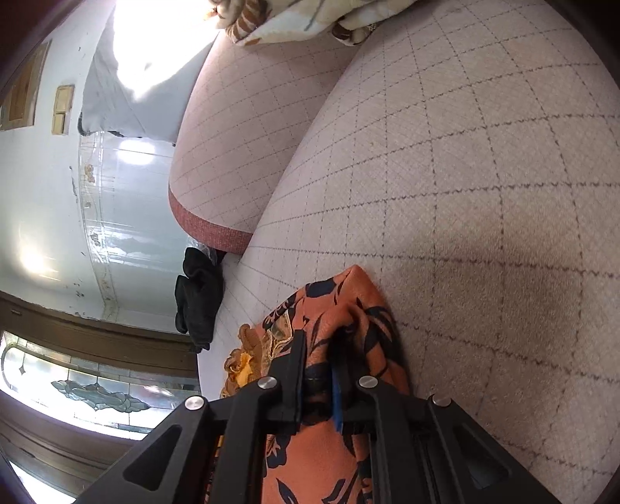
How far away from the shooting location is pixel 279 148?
0.33 metres

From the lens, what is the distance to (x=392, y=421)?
5.6 centimetres

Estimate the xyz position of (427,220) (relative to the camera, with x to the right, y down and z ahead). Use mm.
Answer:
(57, -26, 106)

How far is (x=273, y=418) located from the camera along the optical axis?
0.214 feet

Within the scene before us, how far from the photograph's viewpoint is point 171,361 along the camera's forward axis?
96.6 centimetres

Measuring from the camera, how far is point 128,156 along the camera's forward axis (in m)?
0.49

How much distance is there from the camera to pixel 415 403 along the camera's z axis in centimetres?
6.8

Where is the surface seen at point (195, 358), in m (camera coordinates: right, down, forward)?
(-0.597, 0.438, 1.041)

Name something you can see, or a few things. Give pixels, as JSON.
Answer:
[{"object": "pale blue wall", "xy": [46, 202]}]

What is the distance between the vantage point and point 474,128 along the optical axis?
8.2 centimetres

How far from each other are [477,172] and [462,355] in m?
0.08

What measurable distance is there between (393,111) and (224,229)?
36.9 centimetres

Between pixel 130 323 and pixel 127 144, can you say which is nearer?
pixel 127 144

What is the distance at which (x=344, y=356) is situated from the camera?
9.2 cm

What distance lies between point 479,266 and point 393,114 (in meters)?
0.12

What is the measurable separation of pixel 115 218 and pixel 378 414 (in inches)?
38.23

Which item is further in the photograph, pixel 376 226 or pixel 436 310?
pixel 376 226

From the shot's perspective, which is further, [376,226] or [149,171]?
[149,171]
